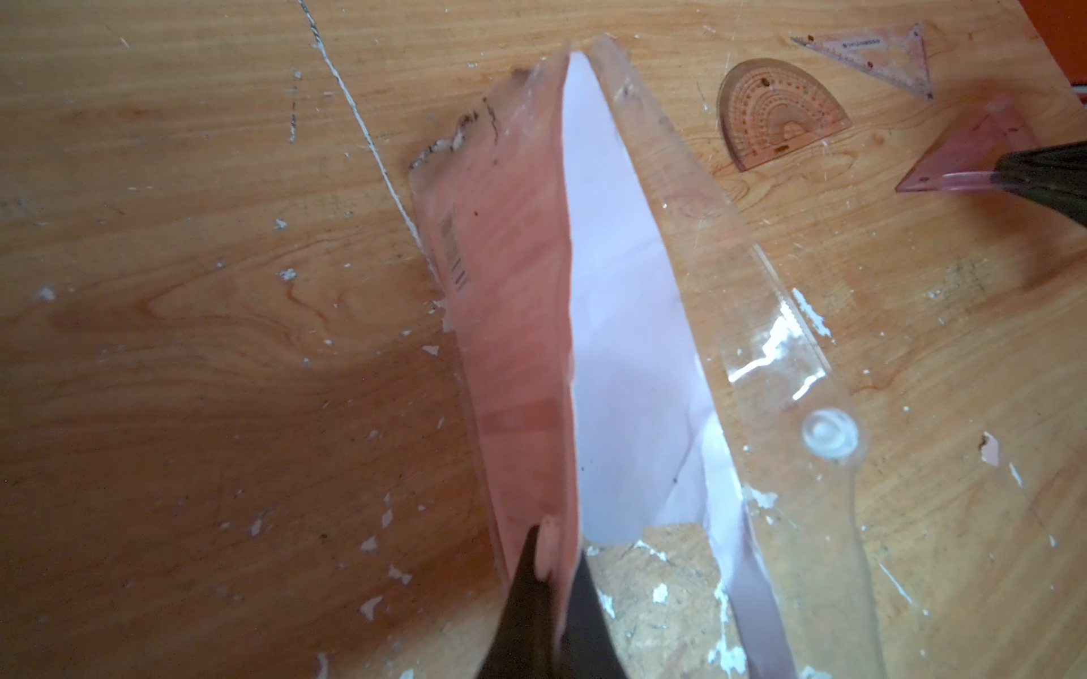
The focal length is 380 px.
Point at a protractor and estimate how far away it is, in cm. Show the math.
Location: (779, 109)
Endpoints: (758, 58), (795, 149)
Size in the image = √((795 − 758)² + (149 − 58)²) = 98 px
True size ≈ 5.8 cm
Distance from the camera = focal length × true size / size in the image = 380 × 5.8 / 98 = 22.5 cm
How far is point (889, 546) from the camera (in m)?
0.17
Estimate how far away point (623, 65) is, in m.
0.20
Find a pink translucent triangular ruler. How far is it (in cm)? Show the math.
Location: (994, 133)
Endpoints: (947, 137), (991, 187)
Size in the image = √((991 − 947)² + (187 − 137)²) = 67 px
True size ≈ 4.4 cm
Distance from the camera = focal length × true size / size in the image = 380 × 4.4 / 67 = 25.0 cm
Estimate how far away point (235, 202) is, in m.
0.14
